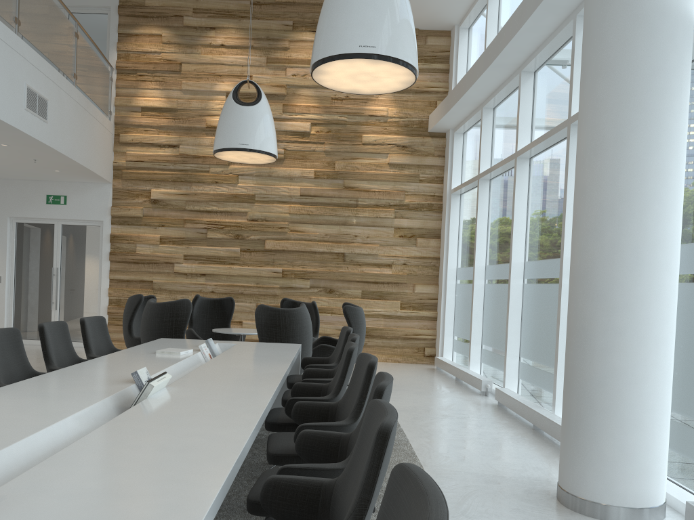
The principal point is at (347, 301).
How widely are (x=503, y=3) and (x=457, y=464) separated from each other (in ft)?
23.7

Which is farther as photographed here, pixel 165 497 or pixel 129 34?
pixel 129 34

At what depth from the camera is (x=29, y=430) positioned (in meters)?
2.45

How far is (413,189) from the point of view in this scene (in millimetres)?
11087

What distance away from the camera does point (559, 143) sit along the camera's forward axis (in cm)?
675

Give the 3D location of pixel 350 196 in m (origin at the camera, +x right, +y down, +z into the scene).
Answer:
(0.06, -1.93, 11.07)

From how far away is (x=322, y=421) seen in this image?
3.84 meters

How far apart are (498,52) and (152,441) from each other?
6.68 metres

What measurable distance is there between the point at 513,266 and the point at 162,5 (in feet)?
26.9

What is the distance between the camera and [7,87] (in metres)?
6.95

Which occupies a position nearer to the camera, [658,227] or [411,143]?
[658,227]

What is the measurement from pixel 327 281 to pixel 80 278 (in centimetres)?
466

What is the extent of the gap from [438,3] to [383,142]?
2446 mm

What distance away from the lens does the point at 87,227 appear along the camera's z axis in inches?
446

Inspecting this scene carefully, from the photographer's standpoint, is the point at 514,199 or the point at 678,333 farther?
the point at 514,199

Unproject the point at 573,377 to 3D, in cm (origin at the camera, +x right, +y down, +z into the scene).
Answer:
(148, 50, 393)

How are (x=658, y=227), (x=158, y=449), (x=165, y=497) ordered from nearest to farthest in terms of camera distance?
(x=165, y=497) → (x=158, y=449) → (x=658, y=227)

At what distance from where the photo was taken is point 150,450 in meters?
2.25

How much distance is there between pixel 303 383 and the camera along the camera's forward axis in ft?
15.2

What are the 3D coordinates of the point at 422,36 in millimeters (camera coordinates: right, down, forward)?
(1386, -4873, 11025)

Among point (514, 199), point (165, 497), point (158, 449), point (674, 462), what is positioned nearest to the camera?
point (165, 497)

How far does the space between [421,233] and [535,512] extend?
774cm

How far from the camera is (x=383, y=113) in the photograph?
1103 centimetres
